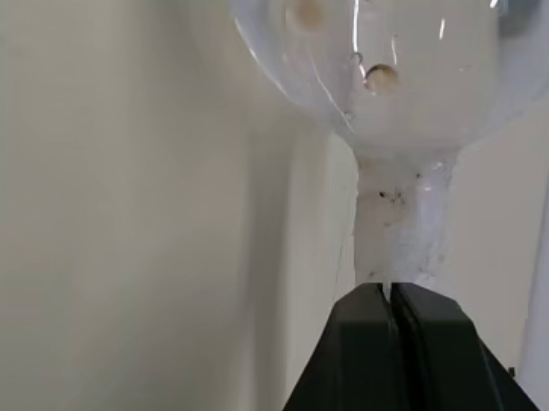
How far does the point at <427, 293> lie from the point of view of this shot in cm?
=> 8.4
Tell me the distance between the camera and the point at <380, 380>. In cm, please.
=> 6.6
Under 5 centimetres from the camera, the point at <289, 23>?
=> Nope
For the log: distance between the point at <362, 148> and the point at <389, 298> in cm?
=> 3.1
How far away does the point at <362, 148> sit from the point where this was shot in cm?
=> 10.9
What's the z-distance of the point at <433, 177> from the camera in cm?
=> 11.0
